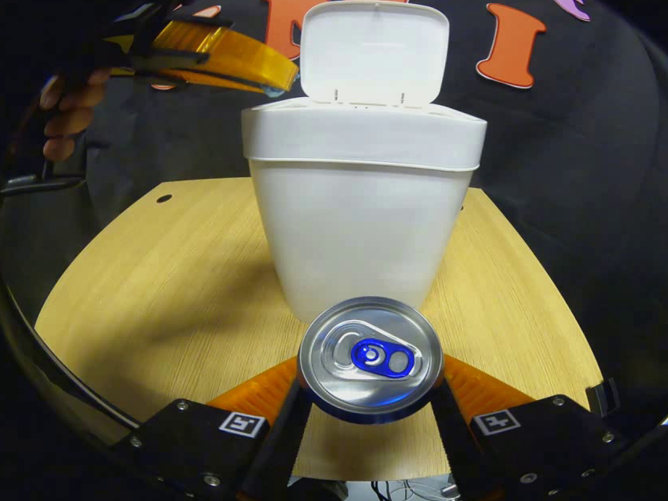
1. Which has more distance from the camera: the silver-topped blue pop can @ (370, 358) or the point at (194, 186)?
the point at (194, 186)
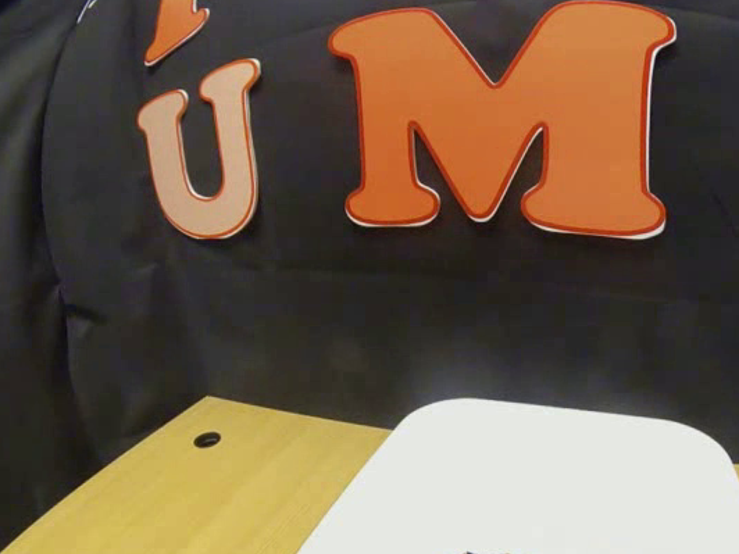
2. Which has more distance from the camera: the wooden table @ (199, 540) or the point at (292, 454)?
the point at (292, 454)
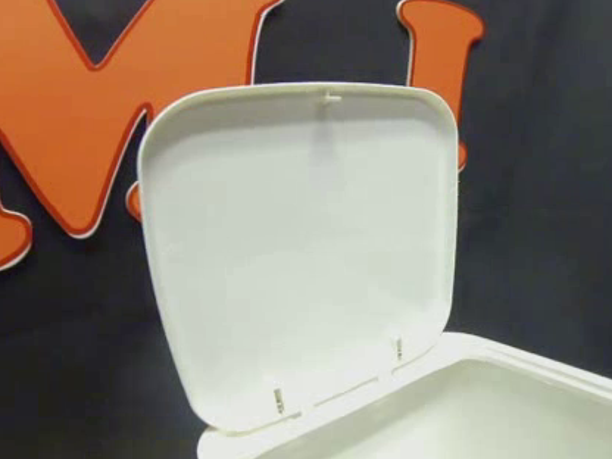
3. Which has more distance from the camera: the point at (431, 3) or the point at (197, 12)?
the point at (431, 3)
